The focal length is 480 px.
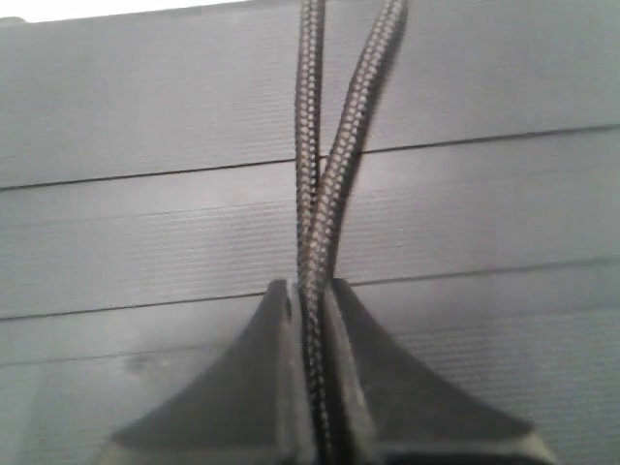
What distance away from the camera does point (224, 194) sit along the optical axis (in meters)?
0.140

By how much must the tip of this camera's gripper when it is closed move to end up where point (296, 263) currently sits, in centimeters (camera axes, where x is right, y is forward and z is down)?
(-0.5, 1.4, -1.7)

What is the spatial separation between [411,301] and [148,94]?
100 mm

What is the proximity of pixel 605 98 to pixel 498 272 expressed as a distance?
0.061m

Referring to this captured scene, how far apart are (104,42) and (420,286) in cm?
12.4

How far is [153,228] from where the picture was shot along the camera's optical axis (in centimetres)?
13.9

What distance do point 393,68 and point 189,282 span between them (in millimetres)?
88

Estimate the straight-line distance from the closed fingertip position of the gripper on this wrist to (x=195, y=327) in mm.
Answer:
35

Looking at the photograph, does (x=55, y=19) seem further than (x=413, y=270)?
Yes

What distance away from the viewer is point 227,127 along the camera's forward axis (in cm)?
14.5

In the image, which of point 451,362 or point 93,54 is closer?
point 451,362

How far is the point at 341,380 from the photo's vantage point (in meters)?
0.072

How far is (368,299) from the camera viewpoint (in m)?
0.129

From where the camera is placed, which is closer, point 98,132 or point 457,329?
point 457,329

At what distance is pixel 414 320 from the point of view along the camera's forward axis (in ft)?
0.416

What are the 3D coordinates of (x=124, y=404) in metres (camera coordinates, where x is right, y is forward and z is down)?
(-0.049, 0.128, 0.051)

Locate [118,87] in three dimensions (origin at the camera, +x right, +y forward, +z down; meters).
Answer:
(-0.059, 0.150, -0.038)

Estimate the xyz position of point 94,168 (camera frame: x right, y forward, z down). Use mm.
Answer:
(-64, 144, -13)

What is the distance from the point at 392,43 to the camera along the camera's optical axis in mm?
148

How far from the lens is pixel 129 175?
14.3 cm

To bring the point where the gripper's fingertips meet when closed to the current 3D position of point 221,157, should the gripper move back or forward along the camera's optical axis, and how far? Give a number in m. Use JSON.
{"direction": "forward", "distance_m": 0.023}

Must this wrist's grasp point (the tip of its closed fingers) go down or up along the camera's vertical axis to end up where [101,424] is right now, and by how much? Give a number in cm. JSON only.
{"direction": "down", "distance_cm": 2.5}

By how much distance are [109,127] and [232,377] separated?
0.102 meters

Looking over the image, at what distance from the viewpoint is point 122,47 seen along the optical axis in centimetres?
15.3

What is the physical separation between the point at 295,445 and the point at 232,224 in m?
0.091
